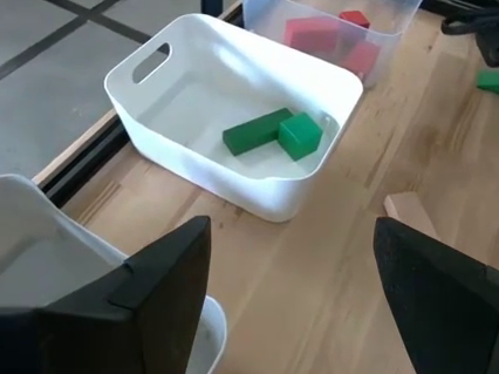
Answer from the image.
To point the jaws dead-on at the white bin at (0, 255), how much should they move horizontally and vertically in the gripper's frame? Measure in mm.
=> Left 210 millimetres, then down 101 millimetres
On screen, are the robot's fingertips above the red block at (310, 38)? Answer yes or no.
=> No
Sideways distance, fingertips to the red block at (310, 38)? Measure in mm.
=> Right 41 millimetres
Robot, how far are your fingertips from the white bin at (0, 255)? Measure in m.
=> About 0.276 metres
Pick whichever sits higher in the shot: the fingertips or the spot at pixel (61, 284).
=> The fingertips
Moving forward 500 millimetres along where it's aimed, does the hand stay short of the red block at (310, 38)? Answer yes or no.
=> No
